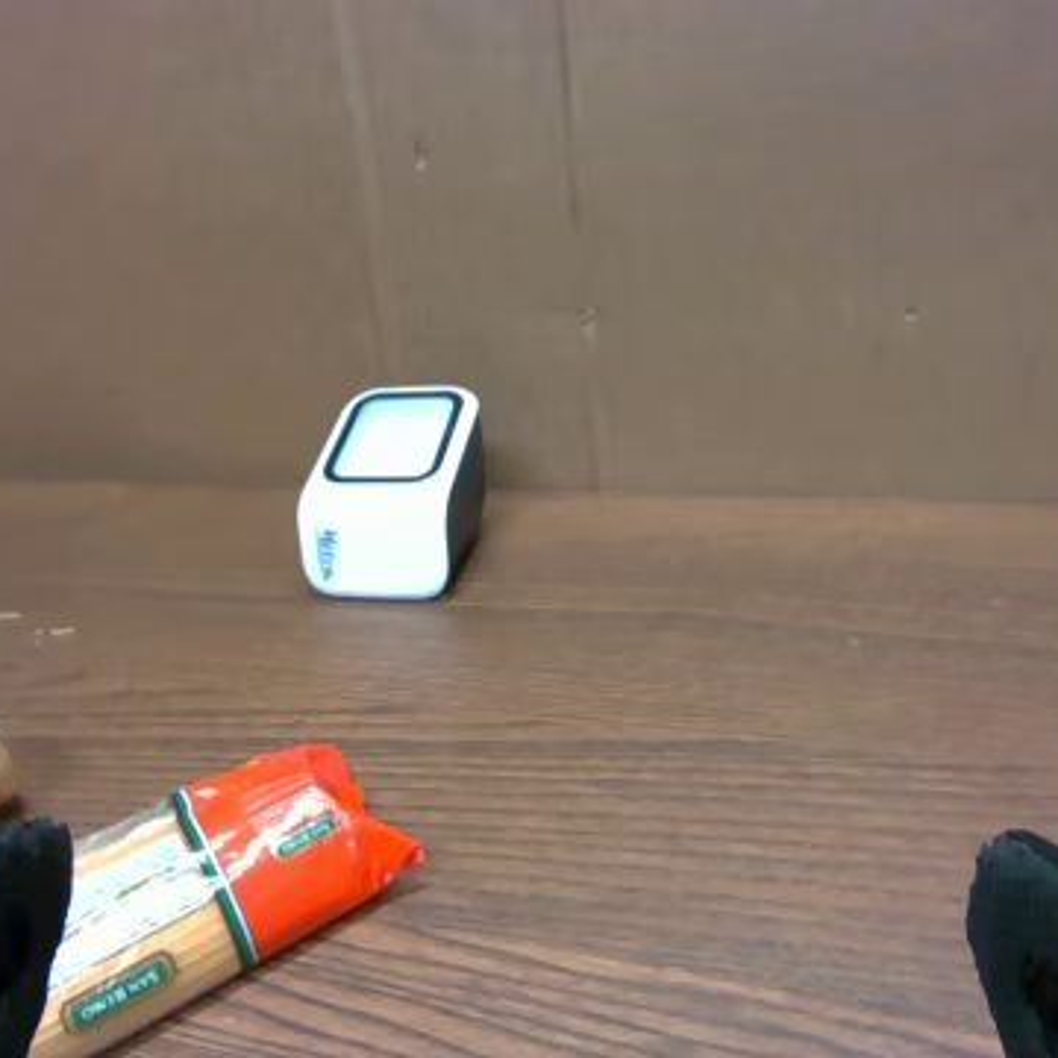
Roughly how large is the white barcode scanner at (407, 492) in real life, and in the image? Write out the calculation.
Physical size ≈ 10.6 cm
Edges: (304, 492), (483, 492)
Apparent size = 483 - 304 = 179 px
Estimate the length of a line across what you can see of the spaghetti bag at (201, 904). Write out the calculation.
Physical size ≈ 6.5 cm
Edges: (149, 810), (237, 970)
Apparent size = sqrt((237 - 149)^2 + (970 - 810)^2) = 183 px
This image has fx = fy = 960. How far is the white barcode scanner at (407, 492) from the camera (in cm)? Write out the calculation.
Distance = focal length * physical size / apparent size = 960 * 10.6 / 179 = 56.8 cm
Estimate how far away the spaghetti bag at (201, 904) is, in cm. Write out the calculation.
Distance = focal length * physical size / apparent size = 960 * 6.5 / 183 = 34.1 cm
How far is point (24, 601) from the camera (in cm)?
59.5
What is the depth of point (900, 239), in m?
0.54
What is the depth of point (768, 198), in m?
0.55
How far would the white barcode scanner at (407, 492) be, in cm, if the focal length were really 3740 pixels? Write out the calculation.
Distance = focal length * physical size / apparent size = 3740 * 10.6 / 179 = 221.5 cm
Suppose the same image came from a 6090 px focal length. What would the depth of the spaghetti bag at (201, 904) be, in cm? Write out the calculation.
Distance = focal length * physical size / apparent size = 6090 * 6.5 / 183 = 216.3 cm
